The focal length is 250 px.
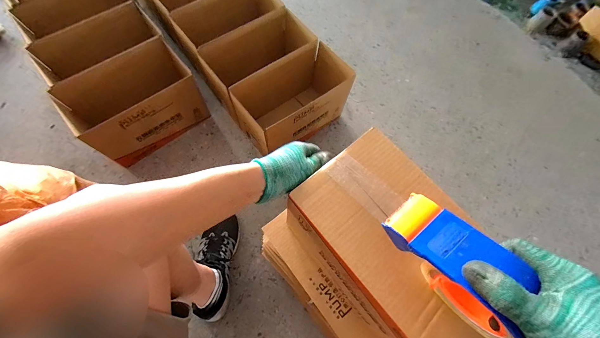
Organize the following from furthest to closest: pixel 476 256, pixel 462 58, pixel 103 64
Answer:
pixel 462 58 → pixel 103 64 → pixel 476 256

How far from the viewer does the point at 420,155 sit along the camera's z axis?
91.0cm

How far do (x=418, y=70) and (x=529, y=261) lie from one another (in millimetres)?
984

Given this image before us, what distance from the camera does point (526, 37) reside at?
1130 mm

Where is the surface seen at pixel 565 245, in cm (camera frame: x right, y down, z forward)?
(84.6, 24.4, 80.4)

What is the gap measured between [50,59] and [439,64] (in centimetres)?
138.2

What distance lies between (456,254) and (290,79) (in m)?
0.73

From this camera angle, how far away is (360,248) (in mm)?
327

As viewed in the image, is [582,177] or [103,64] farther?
[582,177]

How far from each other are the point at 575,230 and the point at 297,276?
0.96 metres

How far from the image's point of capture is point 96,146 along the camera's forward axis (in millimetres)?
666

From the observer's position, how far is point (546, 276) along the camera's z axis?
0.714ft

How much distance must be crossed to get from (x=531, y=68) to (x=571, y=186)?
0.50 m

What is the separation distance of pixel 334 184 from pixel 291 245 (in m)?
0.24

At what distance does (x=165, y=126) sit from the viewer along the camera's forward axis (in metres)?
0.80

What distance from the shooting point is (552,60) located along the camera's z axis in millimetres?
1073

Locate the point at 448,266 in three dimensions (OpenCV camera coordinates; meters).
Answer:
(0.145, 0.095, 0.245)

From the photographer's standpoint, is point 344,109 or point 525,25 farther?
point 525,25

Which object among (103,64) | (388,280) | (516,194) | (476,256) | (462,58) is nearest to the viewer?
(476,256)

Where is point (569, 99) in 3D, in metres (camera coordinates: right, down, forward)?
(1.071, -0.276, 1.001)

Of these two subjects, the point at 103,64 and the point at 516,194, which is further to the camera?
the point at 516,194

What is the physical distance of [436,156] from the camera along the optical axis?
0.91 metres

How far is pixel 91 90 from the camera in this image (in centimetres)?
78.9
